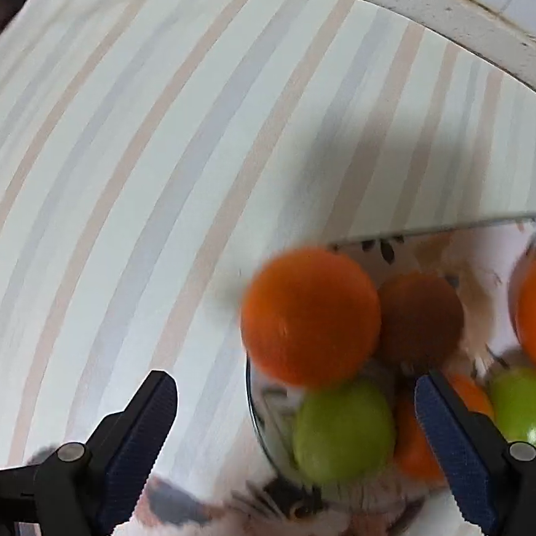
Operator: Looking through the camera, how would the tangerine located at (310, 315) have to move, left/right, up/down and forward/back, to end up at the green apple located at (344, 434)? (Unit: mm)
Robot: 17 mm to the right; 57 mm down; 12 mm forward
Operator: Is the tangerine less than 39 mm in width? Reply YES or NO.
Robot: NO
